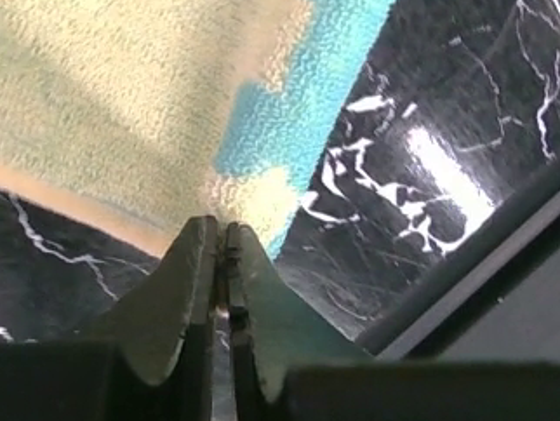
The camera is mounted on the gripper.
pixel x=124, y=214 camera range: 16.1 centimetres.
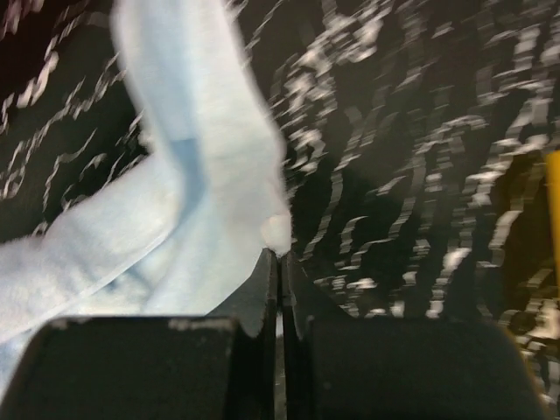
pixel x=65, y=321 camera range: 3.5 centimetres.
